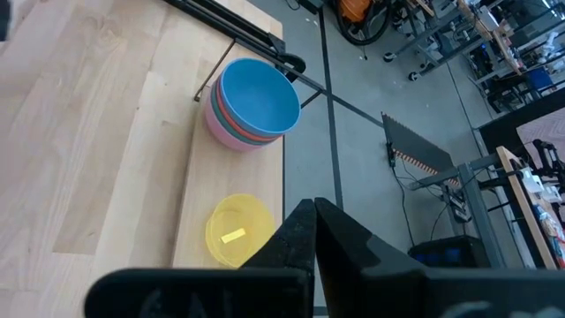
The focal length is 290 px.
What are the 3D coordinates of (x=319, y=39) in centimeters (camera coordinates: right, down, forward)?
(34.6, -119.6, 278.4)

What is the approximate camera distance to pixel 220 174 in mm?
510

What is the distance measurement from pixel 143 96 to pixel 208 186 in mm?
214

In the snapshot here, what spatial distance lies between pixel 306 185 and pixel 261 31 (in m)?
1.261

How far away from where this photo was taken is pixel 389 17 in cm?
330.6

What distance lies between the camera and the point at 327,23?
119.08 inches

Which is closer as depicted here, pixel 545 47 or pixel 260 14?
pixel 260 14

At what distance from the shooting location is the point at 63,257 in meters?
0.371

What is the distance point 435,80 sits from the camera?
14.735 ft

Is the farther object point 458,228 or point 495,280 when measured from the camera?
point 458,228

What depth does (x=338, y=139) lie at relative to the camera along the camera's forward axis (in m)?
2.330

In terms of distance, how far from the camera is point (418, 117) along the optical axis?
3.510m

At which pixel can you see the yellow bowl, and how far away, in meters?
(236, 231), 0.485 meters

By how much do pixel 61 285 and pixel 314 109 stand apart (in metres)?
2.099

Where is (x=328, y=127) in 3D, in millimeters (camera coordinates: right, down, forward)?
(366, -272, 2316)

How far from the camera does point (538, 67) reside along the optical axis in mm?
4696

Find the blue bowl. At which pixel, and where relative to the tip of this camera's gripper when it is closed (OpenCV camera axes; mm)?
[257,95], offset (-60, -141, 425)

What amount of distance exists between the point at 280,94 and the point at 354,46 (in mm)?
3043

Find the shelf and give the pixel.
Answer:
(191,199)

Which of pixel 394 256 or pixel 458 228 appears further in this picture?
pixel 458 228
